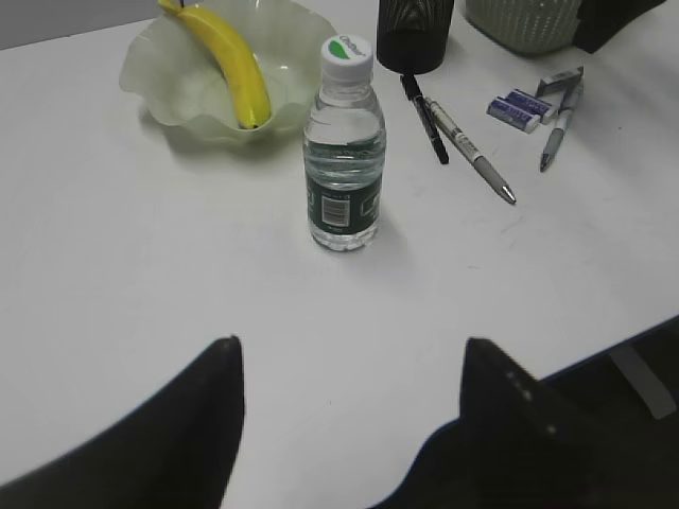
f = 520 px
**Under 30 inches from the camera, the upright ribbed bottle @ x=343, y=159? (Y/N)**
Y

**What's the as-the-crow-flies distance from the spot at x=384, y=451 to the upright ribbed bottle @ x=343, y=159 (inches)?**
7.4 inches

**What's the 3D distance the spot at x=507, y=374 to the spot at x=254, y=453 (inches)?**
10.6 inches

**Let me know the depth of the spot at x=184, y=367. I need it in inches.**
14.3 inches

**Out of the spot at x=416, y=175 and the spot at x=284, y=332, which is closer in?**
the spot at x=284, y=332

**Verify: the spot at x=254, y=453 has smaller depth from the camera than the spot at x=507, y=374. (Y/N)**
N

